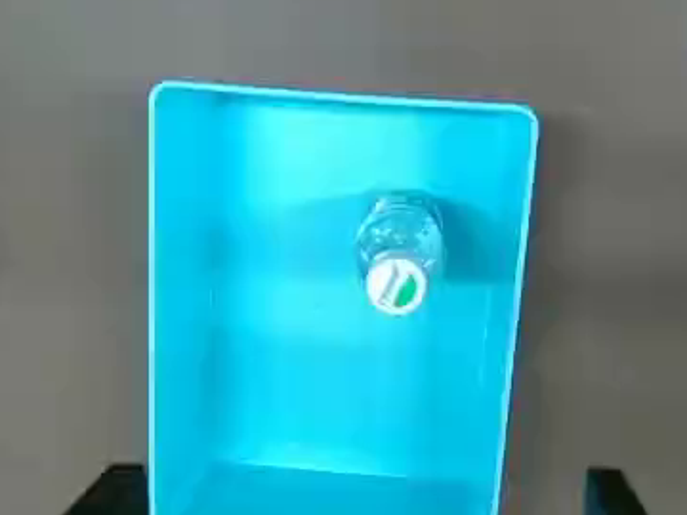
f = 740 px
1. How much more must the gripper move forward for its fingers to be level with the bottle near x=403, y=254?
267 millimetres.
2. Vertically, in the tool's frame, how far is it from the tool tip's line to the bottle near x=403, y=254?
Up 8 millimetres.
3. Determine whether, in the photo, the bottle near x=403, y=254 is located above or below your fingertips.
Above.
